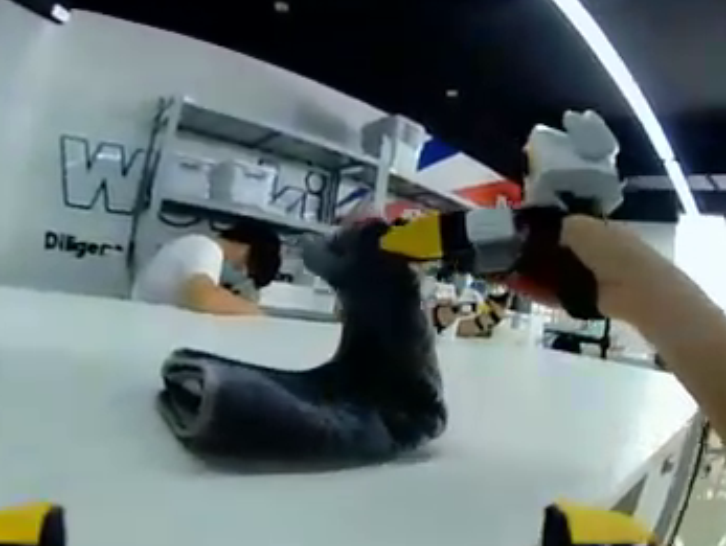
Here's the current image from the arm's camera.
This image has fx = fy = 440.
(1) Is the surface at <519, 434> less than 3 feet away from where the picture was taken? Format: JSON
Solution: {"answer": true}
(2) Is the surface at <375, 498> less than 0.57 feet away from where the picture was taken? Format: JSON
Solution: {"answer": false}
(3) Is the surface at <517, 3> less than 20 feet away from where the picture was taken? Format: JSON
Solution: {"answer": true}
